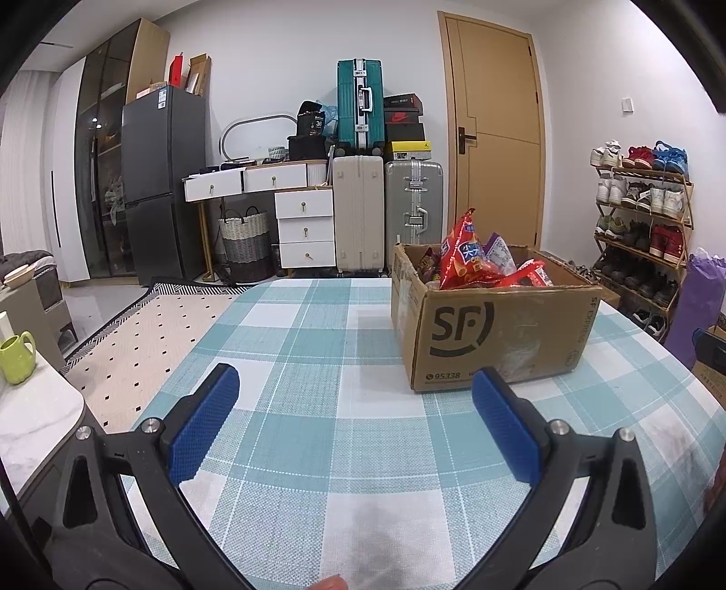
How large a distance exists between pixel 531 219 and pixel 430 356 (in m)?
2.924

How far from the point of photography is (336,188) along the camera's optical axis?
1785 mm

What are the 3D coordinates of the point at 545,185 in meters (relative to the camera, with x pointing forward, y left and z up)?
(2.319, -2.001, 1.062)

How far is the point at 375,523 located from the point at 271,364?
22.8 centimetres

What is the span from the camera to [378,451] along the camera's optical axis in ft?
0.674

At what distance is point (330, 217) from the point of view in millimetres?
1867

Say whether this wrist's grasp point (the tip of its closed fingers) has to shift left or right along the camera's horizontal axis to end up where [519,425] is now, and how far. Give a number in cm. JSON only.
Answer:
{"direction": "right", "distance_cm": 4.9}

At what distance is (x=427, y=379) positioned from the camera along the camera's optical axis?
0.264 metres

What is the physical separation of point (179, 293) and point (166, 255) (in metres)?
0.325

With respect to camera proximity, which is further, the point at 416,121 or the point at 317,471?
the point at 416,121

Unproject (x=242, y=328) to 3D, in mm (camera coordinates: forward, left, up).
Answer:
(400, 174, -64)

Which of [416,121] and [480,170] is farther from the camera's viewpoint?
[480,170]

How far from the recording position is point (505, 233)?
250.2cm

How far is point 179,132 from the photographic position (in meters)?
1.611

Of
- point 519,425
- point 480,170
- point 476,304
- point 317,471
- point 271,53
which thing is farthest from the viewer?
point 480,170

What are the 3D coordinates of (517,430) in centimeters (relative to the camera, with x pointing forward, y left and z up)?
(6.6, -4.9, -4.3)

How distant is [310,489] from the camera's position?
0.550 ft

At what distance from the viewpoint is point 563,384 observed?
24.5 centimetres

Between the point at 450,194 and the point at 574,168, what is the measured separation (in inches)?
52.97

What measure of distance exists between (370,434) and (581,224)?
2788 millimetres

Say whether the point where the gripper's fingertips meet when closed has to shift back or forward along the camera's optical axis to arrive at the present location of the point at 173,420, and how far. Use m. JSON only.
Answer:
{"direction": "back", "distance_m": 0.067}

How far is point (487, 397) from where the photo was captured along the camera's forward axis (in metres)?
0.089

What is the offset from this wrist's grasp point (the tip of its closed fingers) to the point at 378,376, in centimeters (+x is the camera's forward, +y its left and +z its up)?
(17.0, -2.5, -6.6)

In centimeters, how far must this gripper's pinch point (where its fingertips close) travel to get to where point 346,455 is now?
12.7

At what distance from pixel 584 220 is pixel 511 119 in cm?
120.4

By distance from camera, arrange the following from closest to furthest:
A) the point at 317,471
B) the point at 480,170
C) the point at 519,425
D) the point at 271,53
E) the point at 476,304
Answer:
the point at 519,425 → the point at 317,471 → the point at 476,304 → the point at 271,53 → the point at 480,170

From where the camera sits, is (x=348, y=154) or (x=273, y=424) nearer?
(x=273, y=424)
